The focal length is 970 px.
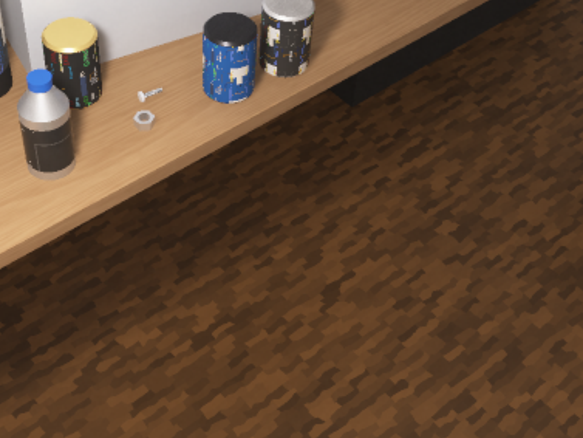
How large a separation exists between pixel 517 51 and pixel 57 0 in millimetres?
1792

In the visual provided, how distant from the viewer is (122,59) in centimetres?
140.5

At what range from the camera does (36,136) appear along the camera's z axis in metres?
1.180

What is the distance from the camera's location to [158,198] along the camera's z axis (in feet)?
7.600

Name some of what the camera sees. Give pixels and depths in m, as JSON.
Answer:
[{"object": "bottle", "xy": [47, 127], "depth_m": 1.170}, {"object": "can", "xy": [229, 58], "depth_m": 1.291}]

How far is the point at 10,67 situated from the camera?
133.3 cm

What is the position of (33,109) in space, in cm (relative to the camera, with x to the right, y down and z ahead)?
(-31.3, -13.3, 115.7)

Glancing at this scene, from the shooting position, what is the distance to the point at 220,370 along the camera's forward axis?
2.023 m

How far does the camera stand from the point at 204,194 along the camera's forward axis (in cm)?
233.7

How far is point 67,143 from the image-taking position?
3.971 ft

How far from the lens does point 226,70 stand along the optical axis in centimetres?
130.8

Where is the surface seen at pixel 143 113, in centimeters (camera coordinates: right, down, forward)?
(-20.3, -14.4, 131.5)
